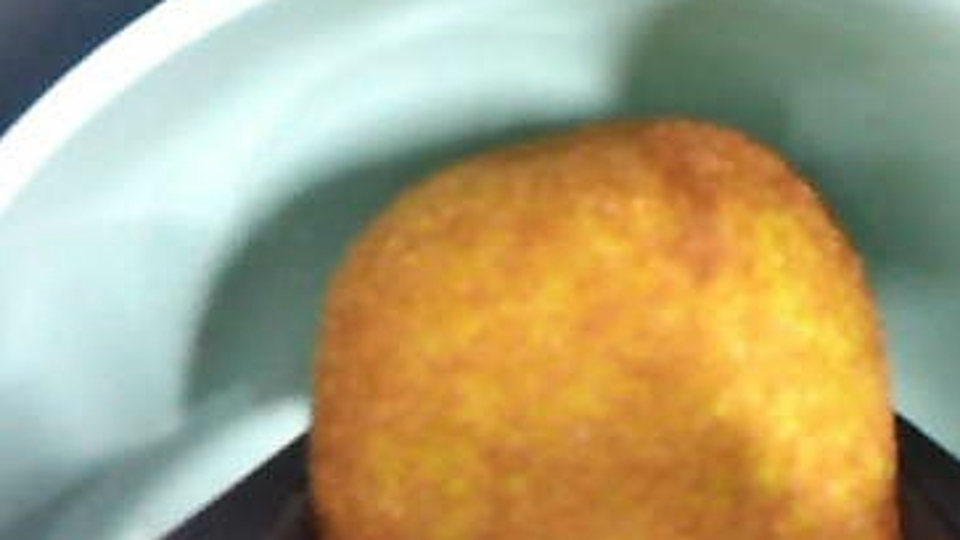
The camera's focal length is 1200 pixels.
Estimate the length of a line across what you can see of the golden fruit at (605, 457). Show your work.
Actual span ≈ 4.8 cm
Edges: (310, 457), (895, 457)
Span in pixels = 895 - 310 = 585 px
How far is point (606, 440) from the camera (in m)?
0.087
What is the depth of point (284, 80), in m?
0.109
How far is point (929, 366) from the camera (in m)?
0.134
